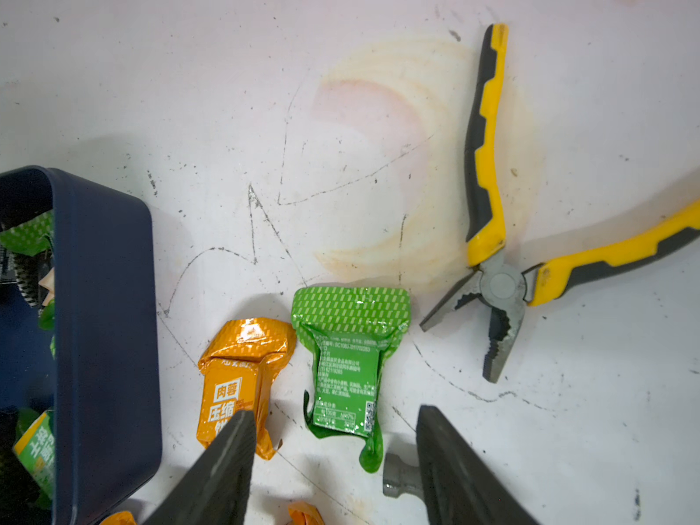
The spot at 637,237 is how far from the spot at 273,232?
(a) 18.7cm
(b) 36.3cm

a

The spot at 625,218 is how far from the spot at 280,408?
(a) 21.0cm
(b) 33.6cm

a

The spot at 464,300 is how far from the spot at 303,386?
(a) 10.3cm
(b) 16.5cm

a

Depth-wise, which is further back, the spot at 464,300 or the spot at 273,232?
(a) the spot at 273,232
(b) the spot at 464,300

a

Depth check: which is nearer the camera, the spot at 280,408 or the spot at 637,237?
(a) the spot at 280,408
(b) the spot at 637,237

b

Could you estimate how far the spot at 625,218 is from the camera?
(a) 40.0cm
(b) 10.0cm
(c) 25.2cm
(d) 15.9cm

d

